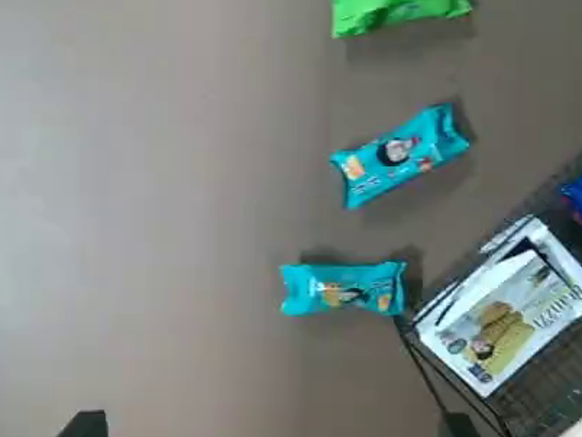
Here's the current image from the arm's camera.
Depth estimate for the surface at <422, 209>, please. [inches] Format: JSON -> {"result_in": 22.2}
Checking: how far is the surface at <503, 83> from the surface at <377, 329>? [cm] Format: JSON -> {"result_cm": 27.9}
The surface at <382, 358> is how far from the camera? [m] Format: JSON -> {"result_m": 0.599}
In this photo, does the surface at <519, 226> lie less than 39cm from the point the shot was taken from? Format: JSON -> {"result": false}
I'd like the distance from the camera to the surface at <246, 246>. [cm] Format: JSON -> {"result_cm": 58.1}
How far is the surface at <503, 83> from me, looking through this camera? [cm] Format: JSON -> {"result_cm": 53.5}
